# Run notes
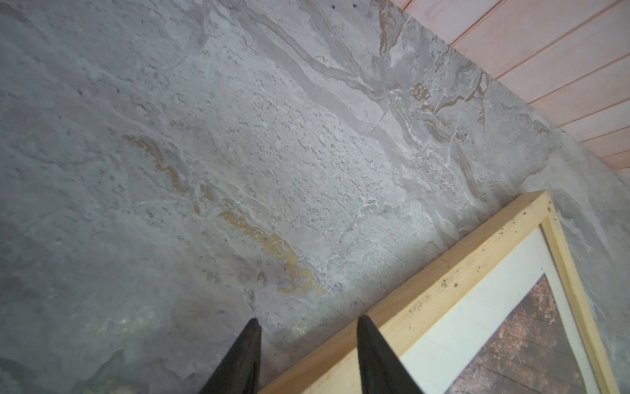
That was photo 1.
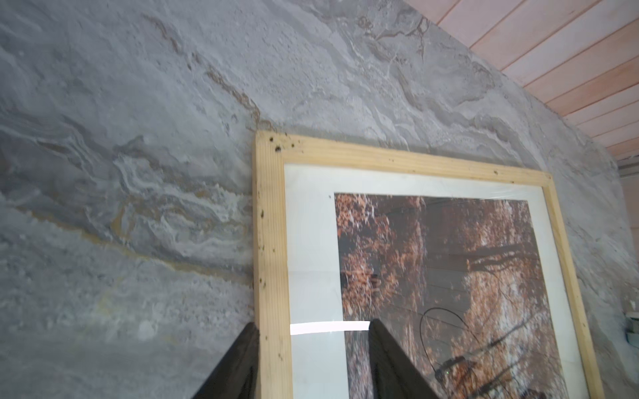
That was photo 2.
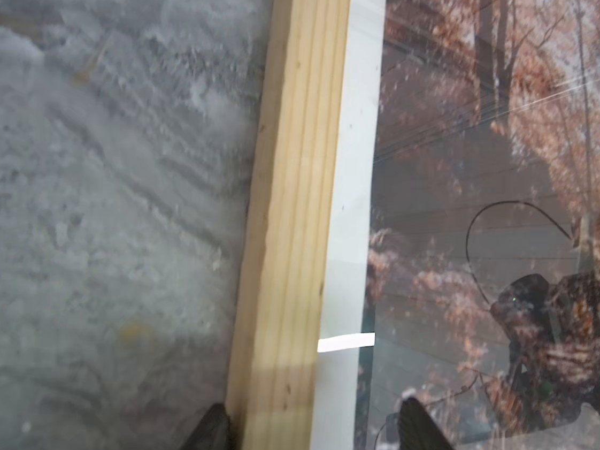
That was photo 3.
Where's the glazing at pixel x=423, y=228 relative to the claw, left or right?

Compared with the jaws, the glazing at pixel x=423, y=228 is off to the right.

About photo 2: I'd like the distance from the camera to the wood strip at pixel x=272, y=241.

The camera is separated from the wood strip at pixel x=272, y=241 by 15.4 centimetres.

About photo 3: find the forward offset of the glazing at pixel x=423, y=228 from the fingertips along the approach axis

Along the gripper's pointing direction, the glazing at pixel x=423, y=228 lies ahead of the fingertips by 5.9 centimetres.

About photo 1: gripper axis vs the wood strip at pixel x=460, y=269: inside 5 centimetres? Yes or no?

No

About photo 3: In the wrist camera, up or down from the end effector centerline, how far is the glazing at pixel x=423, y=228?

Measured in the wrist cam image, the glazing at pixel x=423, y=228's vertical distance from the end effector's aim line is 2.2 centimetres up.

